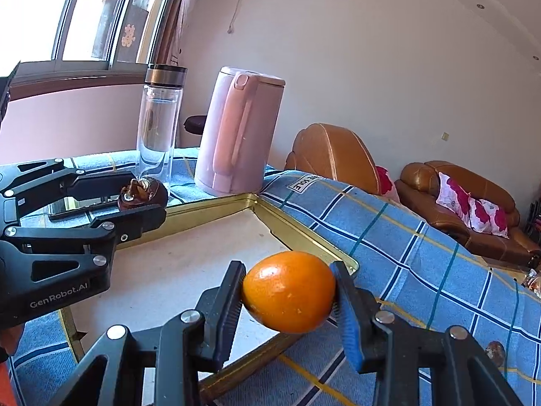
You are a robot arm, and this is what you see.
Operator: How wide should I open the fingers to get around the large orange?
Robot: 4 centimeters
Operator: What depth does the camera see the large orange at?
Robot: 9 centimeters
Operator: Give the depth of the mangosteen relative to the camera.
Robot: 16 centimeters
